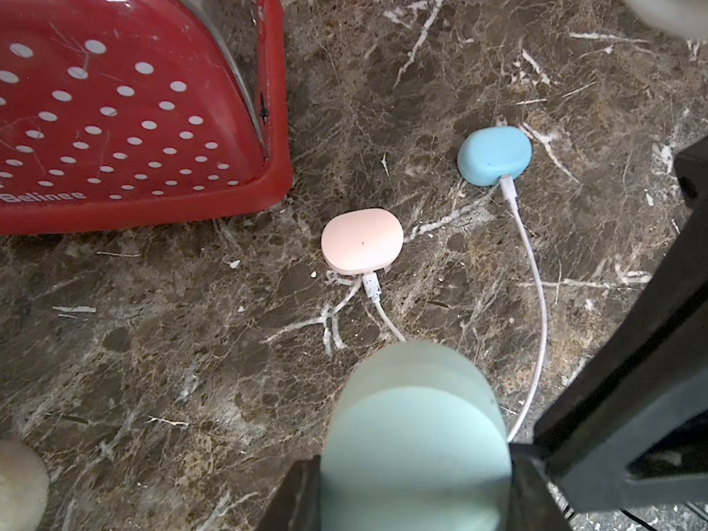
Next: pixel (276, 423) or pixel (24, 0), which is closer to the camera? Pixel (24, 0).
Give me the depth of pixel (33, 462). 0.286 m.
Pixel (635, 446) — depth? 0.089 m.
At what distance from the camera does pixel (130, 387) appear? 0.304 m.
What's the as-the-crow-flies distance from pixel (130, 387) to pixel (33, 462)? 0.059 m.
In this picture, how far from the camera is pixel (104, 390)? 0.303 m.
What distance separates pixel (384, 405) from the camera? 0.085 m.
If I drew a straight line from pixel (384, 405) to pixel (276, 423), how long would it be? 0.235 m.
